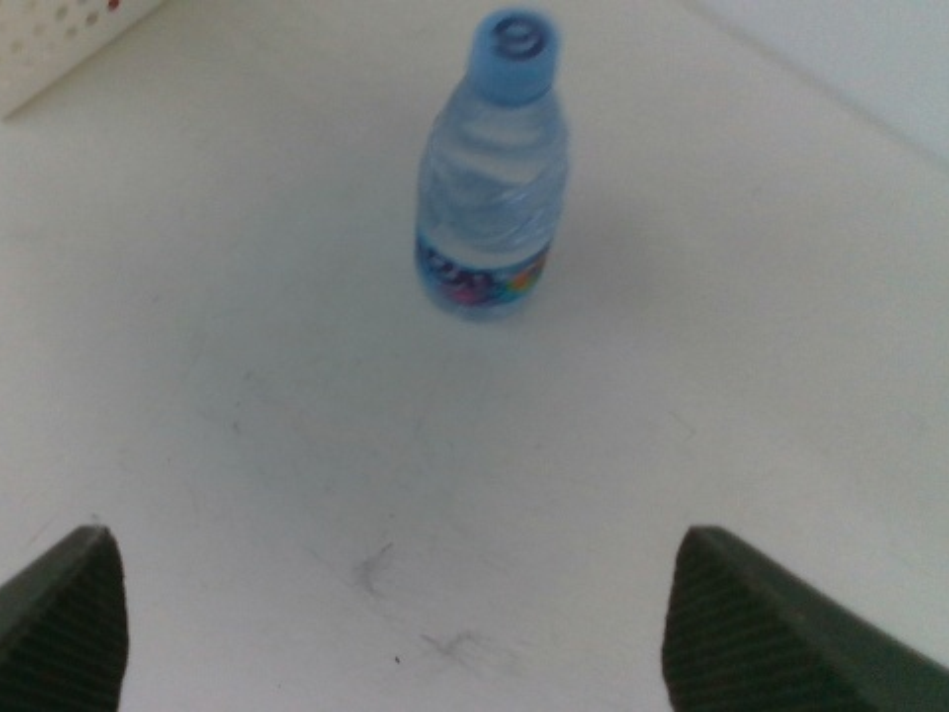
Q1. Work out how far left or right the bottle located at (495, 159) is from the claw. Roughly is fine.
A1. 2in to the right

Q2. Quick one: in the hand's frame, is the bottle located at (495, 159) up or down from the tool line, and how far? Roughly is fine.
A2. 1in up

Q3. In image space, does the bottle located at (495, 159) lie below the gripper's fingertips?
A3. no

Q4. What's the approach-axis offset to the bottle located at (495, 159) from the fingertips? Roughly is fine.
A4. around 10in

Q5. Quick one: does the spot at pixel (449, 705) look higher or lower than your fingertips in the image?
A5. lower

